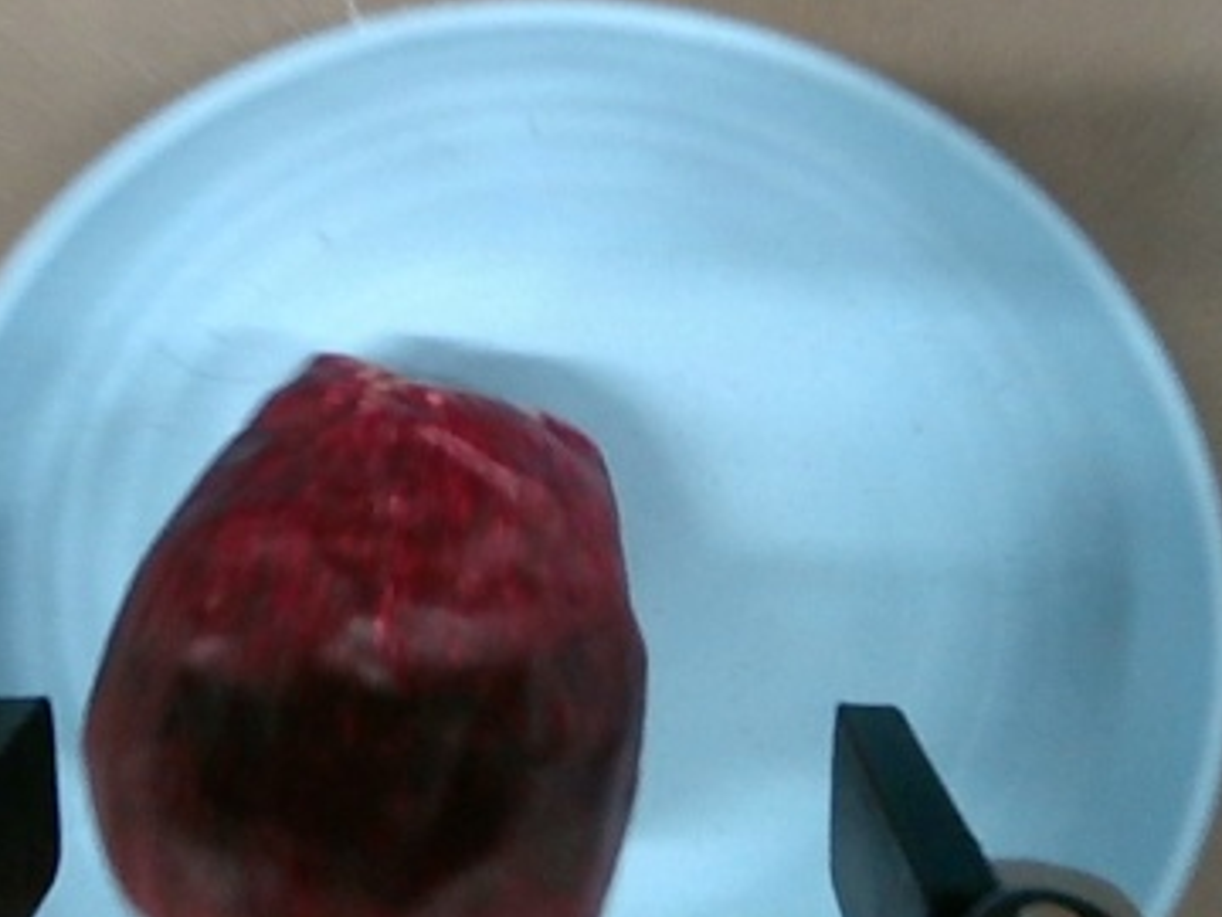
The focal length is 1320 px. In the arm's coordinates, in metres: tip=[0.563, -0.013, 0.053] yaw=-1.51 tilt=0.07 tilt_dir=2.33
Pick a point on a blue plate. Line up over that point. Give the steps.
Blue plate: at (962, 371)
Spot straight below the gripper: (444, 780)
Offset right in the picture: about 0.075 m
Offset up in the picture: about 0.042 m
Picture right, in the arm's axes = (cos(yaw), sin(yaw)) = (cos(-1.51), sin(-1.51)) = (0.061, -0.998)
Picture up, in the arm's axes = (-sin(yaw), cos(yaw)) = (0.998, 0.061)
Move = offset right * picture right + offset up * picture up = 0.075 * (0.061, -0.998) + 0.042 * (0.998, 0.061) = (0.046, -0.072) m
Goal = tip + move = (0.563, -0.013) + (0.046, -0.072) = (0.609, -0.085) m
Length of the move = sqrt(0.046^2 + (-0.072)^2) = 0.085 m
Lined up already (within 0.02 m)? 0.085 >= 0.02, so no
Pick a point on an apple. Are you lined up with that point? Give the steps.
Apple: at (378, 725)
Spot straight below the gripper: (444, 780)
Offset right in the picture: about -0.003 m
Offset up in the picture: about 0.021 m
Picture right, in the arm's axes = (cos(yaw), sin(yaw)) = (cos(-1.51), sin(-1.51)) = (0.061, -0.998)
Picture up, in the arm's axes = (-sin(yaw), cos(yaw)) = (0.998, 0.061)
Move = offset right * picture right + offset up * picture up = -0.003 * (0.061, -0.998) + 0.021 * (0.998, 0.061) = (0.021, 0.004) m
Goal = tip + move = (0.563, -0.013) + (0.021, 0.004) = (0.584, -0.009) m
Length of the move = sqrt(0.021^2 + 0.004^2) = 0.021 m
Lined up (within 0.02 m)? 0.021 >= 0.02, so no
